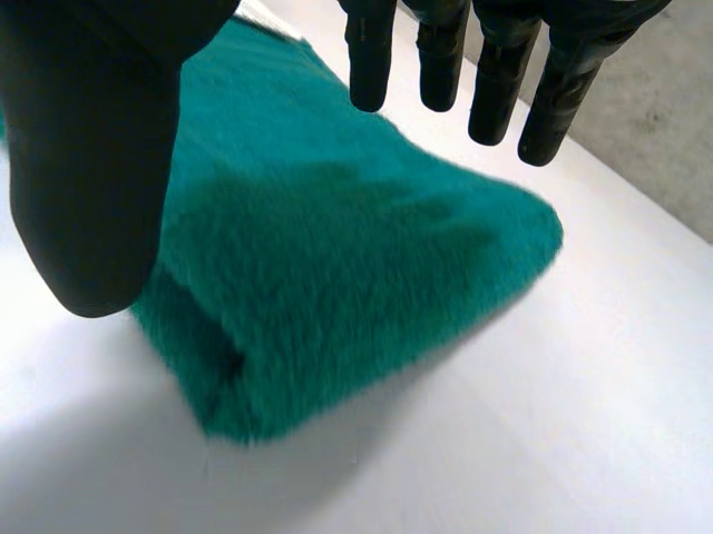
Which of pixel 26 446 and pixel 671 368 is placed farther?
pixel 671 368

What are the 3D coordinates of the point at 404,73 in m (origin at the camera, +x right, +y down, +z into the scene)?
(0.055, -0.200, 0.461)

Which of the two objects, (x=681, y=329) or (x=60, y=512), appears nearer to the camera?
(x=60, y=512)

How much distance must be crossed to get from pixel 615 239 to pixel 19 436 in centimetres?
42.4

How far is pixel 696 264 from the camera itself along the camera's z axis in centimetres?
45.3

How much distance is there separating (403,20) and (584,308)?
1.803 ft

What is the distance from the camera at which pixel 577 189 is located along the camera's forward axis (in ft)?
1.465

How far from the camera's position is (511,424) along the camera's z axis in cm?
17.4

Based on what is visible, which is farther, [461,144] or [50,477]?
[461,144]

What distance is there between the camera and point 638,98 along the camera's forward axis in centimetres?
55.5

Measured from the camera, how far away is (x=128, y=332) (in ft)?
0.435

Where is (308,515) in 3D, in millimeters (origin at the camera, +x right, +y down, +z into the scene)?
(-12, 69, 118)

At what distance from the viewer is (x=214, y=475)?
0.116 meters

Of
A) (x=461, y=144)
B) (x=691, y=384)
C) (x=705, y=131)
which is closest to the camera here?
(x=691, y=384)

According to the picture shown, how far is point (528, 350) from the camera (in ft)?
0.693

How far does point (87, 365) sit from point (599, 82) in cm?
66.4

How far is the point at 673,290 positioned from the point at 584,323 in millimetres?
169

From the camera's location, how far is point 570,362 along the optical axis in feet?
0.725

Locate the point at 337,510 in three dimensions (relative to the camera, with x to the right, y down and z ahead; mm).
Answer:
(-4, 69, 123)

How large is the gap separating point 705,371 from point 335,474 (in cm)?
27.5

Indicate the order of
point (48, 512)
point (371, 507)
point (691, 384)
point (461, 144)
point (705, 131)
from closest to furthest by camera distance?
point (48, 512)
point (371, 507)
point (691, 384)
point (461, 144)
point (705, 131)

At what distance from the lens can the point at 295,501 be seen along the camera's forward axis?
0.120 meters

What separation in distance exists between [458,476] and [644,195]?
576mm
